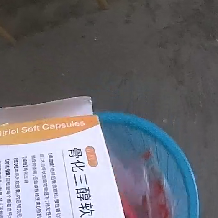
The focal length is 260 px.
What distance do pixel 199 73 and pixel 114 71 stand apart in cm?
20.9

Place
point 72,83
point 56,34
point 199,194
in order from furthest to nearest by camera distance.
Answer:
1. point 56,34
2. point 72,83
3. point 199,194

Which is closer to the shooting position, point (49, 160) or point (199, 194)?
point (49, 160)

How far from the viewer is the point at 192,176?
0.267 metres

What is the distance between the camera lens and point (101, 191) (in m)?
0.109

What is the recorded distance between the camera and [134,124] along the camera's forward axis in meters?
0.314

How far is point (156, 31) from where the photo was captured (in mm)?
660

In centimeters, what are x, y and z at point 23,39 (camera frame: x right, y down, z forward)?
(-28.4, -25.1, 84.8)

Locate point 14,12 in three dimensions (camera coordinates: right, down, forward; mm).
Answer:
(-357, -411, 959)

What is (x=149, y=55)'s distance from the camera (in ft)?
2.079

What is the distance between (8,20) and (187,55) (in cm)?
71.7

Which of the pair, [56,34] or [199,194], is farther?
[56,34]

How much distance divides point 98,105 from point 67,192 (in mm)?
513

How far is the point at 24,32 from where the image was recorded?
2.838 feet

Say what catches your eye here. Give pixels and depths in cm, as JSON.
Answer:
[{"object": "blue basket", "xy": [183, 175], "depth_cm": 27.3}]

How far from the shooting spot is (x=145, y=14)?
701 mm

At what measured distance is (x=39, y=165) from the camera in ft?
0.374
